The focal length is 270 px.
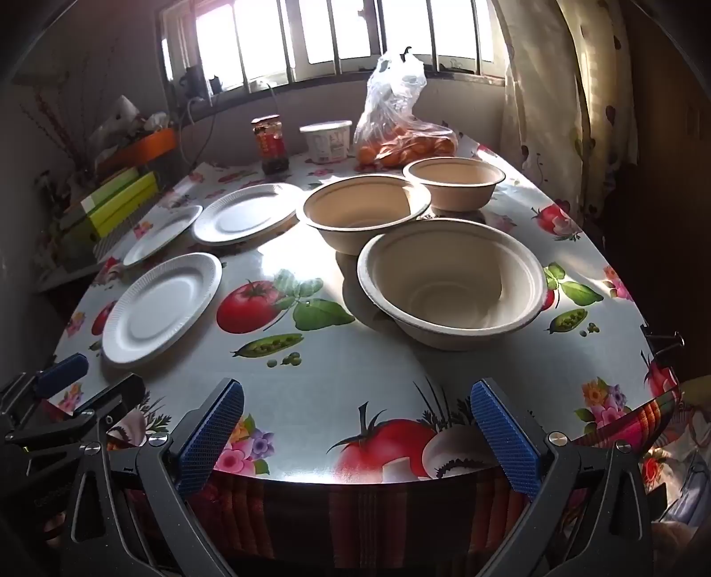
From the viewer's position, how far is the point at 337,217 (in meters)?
0.30

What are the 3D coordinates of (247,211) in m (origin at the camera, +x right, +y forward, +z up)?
(-0.166, 0.384, 0.140)

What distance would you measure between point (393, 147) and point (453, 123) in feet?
1.20

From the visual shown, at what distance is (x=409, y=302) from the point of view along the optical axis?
213 millimetres

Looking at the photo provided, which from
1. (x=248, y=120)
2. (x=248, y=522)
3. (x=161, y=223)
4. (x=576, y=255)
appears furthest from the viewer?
(x=248, y=120)

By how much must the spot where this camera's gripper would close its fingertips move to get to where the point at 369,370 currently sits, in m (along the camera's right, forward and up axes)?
(0.008, 0.047, -0.009)

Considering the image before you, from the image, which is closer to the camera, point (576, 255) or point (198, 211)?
point (576, 255)

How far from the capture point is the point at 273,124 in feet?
1.59

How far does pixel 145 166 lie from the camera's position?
1.833 feet

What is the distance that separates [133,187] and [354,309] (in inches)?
29.05

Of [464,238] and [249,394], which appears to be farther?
[464,238]

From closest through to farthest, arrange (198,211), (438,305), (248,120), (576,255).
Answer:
(438,305), (576,255), (198,211), (248,120)

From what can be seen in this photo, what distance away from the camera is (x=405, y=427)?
144 millimetres

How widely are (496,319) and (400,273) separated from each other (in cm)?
8.3

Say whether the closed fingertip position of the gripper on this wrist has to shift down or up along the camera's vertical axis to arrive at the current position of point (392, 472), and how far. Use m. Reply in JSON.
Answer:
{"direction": "down", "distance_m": 0.053}

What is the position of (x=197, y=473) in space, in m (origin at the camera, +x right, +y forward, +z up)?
(-0.049, 0.062, -0.054)

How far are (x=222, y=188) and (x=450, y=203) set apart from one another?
513 mm

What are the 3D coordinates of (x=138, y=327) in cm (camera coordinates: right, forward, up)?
(-24.1, 23.3, -2.9)

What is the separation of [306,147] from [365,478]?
820 millimetres

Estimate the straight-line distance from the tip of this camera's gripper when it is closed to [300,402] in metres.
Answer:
0.06

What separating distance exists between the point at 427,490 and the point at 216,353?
18.2 centimetres

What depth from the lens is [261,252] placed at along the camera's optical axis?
0.30 metres

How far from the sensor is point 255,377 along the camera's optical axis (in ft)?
0.59

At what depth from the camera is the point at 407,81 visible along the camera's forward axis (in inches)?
13.05

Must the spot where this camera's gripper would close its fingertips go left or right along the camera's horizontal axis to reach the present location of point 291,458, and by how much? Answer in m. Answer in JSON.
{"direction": "left", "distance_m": 0.038}

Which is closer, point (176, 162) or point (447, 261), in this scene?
point (447, 261)

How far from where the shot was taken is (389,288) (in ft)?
0.66
